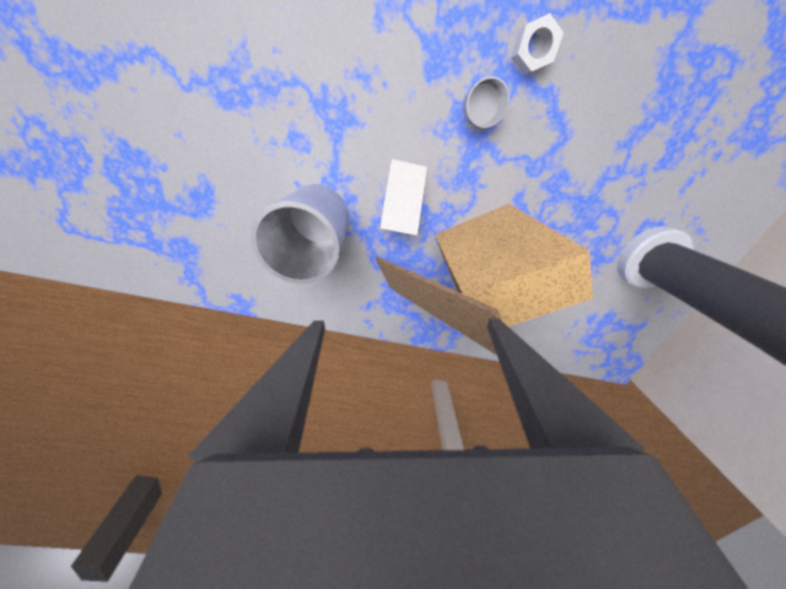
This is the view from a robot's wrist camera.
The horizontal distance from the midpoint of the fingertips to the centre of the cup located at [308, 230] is 10 cm.
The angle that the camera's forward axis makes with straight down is 30 deg.
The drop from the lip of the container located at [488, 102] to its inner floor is 2 cm.
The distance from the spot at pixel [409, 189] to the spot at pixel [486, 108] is 12 cm.
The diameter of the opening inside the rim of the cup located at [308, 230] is 8 cm.
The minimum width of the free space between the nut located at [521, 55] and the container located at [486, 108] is 3 cm.
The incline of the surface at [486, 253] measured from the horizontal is 90 deg.
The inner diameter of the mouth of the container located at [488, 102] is 4 cm.
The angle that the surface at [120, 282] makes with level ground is 0 deg.
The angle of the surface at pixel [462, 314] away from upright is 27 deg.
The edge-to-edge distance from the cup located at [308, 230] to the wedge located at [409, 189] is 4 cm.
